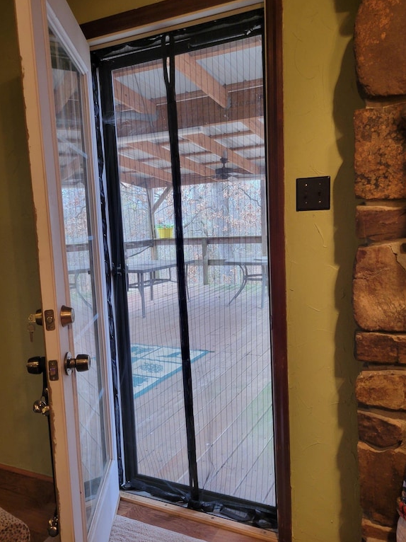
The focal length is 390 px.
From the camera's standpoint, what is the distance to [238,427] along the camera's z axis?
1629 millimetres

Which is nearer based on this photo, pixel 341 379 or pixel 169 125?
pixel 341 379

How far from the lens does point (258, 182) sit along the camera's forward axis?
1483mm

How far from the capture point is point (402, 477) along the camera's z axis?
1144 mm

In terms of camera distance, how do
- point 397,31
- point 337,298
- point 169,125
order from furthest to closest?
point 169,125, point 337,298, point 397,31

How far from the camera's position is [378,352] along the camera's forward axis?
3.70 ft

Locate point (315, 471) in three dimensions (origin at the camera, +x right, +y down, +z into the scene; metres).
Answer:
(0.40, 0.72, 1.41)

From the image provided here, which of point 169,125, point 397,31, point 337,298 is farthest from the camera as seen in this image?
point 169,125

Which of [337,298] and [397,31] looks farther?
[337,298]

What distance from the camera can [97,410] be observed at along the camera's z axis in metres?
1.54

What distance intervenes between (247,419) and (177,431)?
1.08 feet

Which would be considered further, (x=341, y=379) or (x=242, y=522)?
(x=242, y=522)

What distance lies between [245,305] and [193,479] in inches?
32.2

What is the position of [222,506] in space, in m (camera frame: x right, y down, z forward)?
(0.08, 1.00, 1.67)

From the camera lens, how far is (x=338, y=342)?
1331 mm

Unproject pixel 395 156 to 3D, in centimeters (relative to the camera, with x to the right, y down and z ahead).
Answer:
(52, -31, 106)

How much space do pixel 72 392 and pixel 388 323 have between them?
0.92m

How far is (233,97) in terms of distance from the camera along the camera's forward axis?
1.48 metres

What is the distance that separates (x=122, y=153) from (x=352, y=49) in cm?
94

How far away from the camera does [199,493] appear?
5.64 feet

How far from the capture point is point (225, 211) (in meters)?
1.53

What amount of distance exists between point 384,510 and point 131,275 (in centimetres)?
123

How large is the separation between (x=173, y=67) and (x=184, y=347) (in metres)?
1.13
